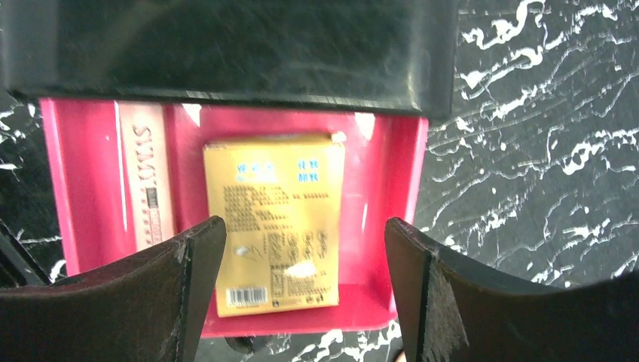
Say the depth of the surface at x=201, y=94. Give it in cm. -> approx. 12.3 cm
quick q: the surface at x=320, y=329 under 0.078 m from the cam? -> no
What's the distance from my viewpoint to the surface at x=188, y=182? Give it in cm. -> approx. 18.0 cm
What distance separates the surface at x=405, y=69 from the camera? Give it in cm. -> approx. 13.5 cm
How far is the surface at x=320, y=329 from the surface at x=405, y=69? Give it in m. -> approx. 0.136 m
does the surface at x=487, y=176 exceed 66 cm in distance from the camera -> no
